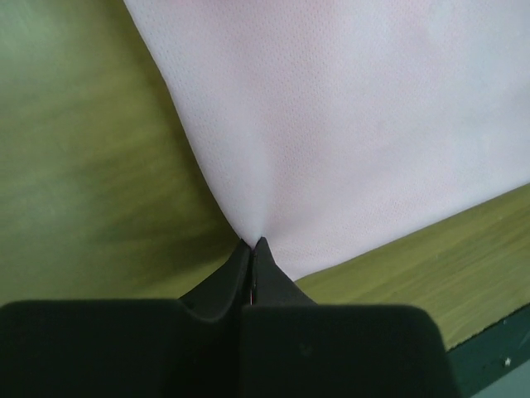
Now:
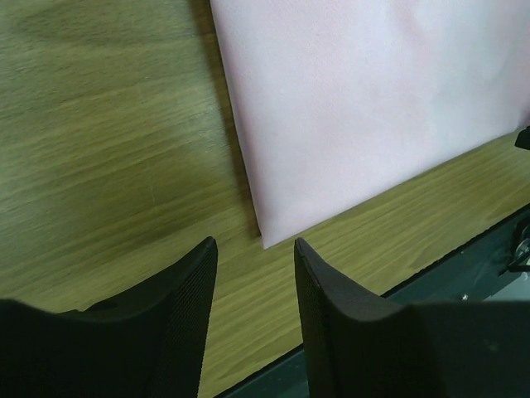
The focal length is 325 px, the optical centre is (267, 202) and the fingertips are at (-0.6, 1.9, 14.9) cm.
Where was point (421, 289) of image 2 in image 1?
[457, 359]
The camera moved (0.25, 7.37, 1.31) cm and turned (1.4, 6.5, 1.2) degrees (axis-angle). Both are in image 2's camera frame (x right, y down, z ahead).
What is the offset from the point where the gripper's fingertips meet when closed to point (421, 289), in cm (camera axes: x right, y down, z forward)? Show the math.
In image 1: (457, 359)
Lens distortion: small
Without the rotation = (457, 359) rotated by (-1.4, -6.5, -1.2) degrees = (415, 356)
Disparity in y = 356 - 289 = 67 px
Pixels from centre = 356 - 202 = 154 px
Depth = (focal length · move down - pixels from centre · move ahead) / disparity = (325 · 7.37 - 154 · 1.31) / 67 = (2395.25 - 201.74) / 67 = 2193.51 / 67 = 32.7 cm
Right of the camera ≈ 15.7 cm
Down from the camera ≈ 8.8 cm
Offset = (right, down, depth) - fingertips = (15.7, 8.8, 32.7) - (-0.6, 1.9, 14.9) = (16.3, 6.9, 17.8) cm
Would closing now pinch that exact spot? no
